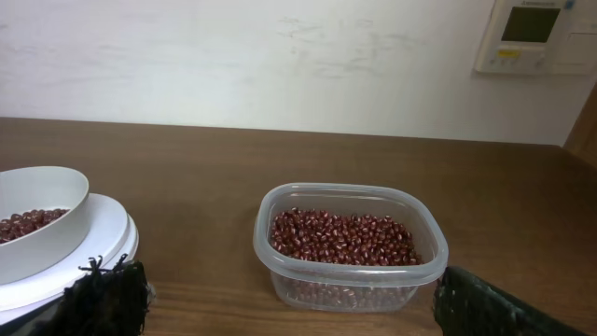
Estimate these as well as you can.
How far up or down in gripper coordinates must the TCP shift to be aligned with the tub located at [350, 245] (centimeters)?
11.5 cm down

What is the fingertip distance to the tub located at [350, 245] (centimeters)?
20.4 cm

